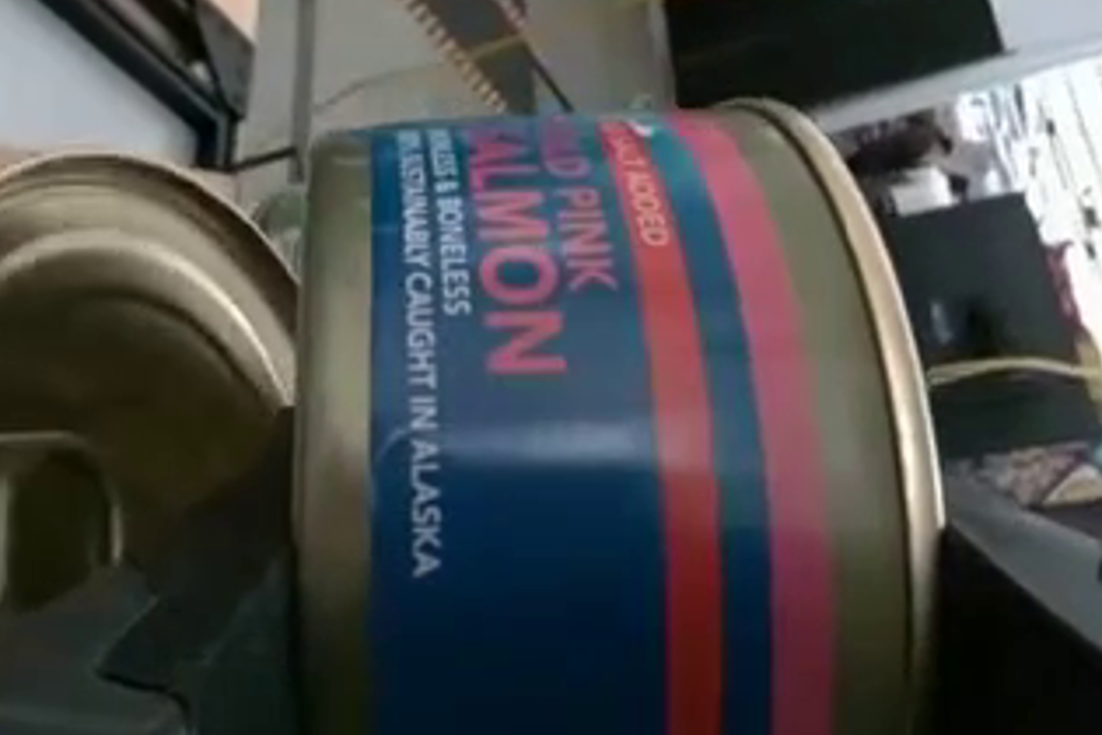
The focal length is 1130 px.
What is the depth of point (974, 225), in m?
3.124
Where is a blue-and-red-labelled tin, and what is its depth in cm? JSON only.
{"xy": [620, 512], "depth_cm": 7.9}
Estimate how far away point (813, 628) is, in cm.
7.9
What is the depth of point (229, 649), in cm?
6.8
